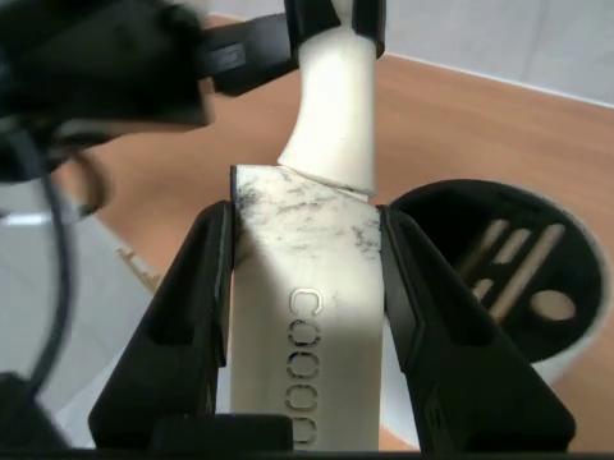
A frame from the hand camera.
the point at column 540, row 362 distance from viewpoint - 23.1 centimetres.
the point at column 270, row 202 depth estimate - 12.5 centimetres.
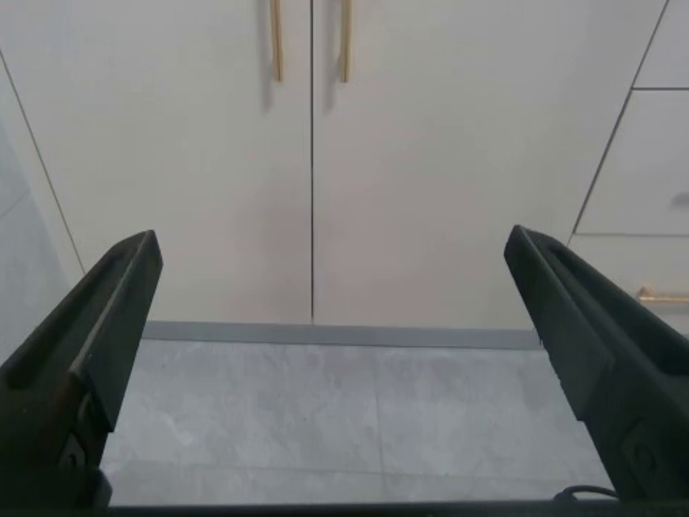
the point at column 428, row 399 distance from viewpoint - 91.6 centimetres.
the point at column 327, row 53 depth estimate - 60.1 centimetres.
